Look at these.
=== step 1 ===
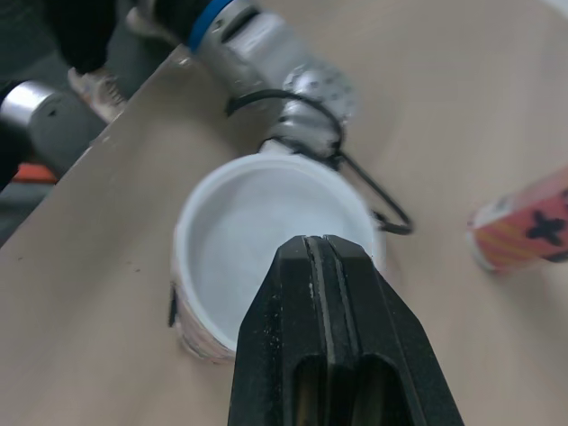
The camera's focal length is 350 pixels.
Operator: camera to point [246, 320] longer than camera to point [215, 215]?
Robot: No.
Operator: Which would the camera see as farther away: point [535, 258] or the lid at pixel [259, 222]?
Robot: point [535, 258]
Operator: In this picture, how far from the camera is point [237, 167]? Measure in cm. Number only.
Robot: 13
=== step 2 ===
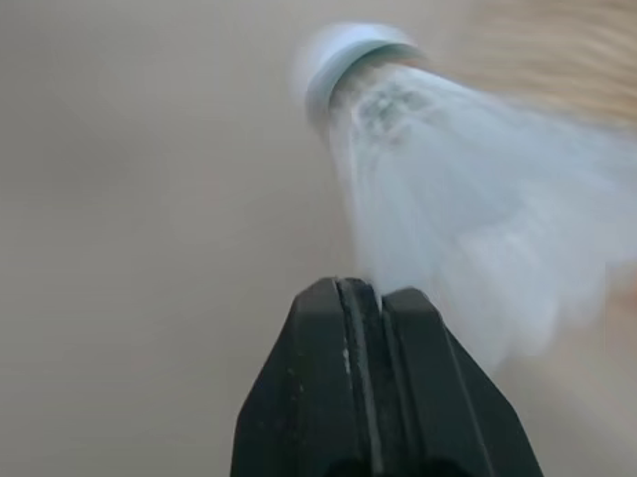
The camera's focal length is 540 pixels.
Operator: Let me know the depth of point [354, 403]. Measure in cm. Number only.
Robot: 6
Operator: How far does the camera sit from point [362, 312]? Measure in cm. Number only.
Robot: 8
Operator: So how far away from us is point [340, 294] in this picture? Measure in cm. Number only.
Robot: 8
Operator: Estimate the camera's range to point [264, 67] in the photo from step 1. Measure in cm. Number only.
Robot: 23
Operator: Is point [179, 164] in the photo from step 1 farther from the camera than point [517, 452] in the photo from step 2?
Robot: Yes.
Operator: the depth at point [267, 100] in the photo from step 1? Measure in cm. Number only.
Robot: 24
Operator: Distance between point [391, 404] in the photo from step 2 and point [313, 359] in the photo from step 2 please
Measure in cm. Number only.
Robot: 1
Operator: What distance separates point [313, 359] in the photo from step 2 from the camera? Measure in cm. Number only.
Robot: 7
